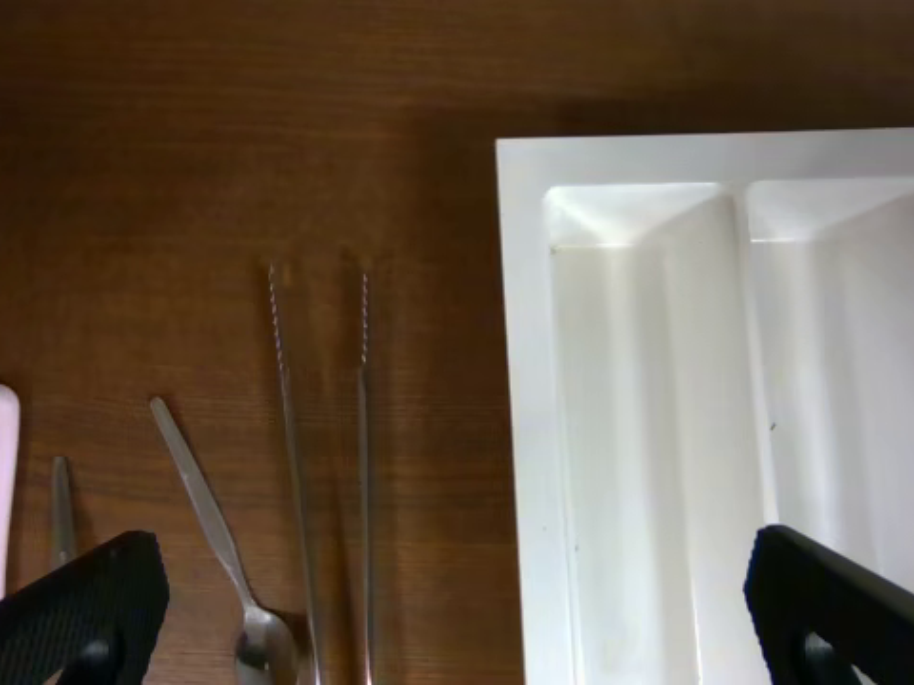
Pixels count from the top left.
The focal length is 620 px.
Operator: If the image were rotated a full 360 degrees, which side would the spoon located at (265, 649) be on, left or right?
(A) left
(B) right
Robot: A
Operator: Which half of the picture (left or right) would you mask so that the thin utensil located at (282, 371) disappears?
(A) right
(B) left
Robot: B
